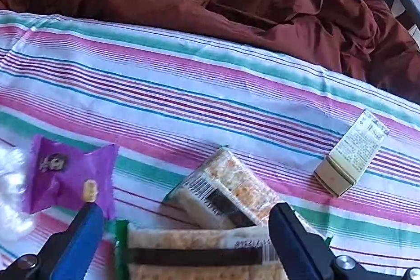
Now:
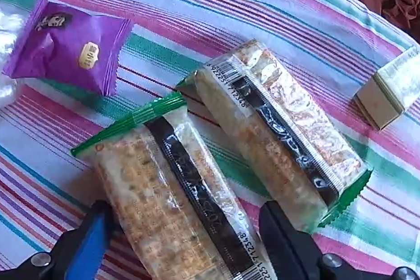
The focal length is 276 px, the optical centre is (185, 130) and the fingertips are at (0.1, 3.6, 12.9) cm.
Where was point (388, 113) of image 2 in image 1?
[344, 185]
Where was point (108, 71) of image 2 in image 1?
[107, 197]
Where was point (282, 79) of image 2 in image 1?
[247, 184]
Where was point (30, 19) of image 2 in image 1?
[31, 154]
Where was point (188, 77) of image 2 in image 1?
[171, 192]
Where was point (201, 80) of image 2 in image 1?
[182, 198]
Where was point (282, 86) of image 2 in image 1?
[248, 190]
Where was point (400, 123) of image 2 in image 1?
[359, 183]
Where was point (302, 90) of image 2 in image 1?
[265, 187]
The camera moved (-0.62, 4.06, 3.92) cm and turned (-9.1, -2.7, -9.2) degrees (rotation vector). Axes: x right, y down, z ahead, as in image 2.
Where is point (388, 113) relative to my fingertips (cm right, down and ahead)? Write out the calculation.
Match in image 1: (344, 185)
Lens distortion: too large to triangulate
Estimated depth ≈ 13.4 cm
Right of the camera ≈ 12.3 cm
Down from the camera ≈ -1.1 cm
Offset = (right, down, depth) - fingertips = (12.3, -1.1, 13.4) - (0.1, 3.6, 12.9) = (12.2, -4.7, 0.5) cm
Between the fingers? no
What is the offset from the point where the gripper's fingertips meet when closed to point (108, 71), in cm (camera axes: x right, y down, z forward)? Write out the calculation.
Match in image 1: (107, 197)
Lens distortion: too large to triangulate
Estimated depth ≈ 14.2 cm
Right of the camera ≈ -4.1 cm
Down from the camera ≈ -3.2 cm
Offset = (right, down, depth) - fingertips = (-4.1, -3.2, 14.2) - (0.1, 3.6, 12.9) = (-4.2, -6.8, 1.3) cm
Between the fingers? no
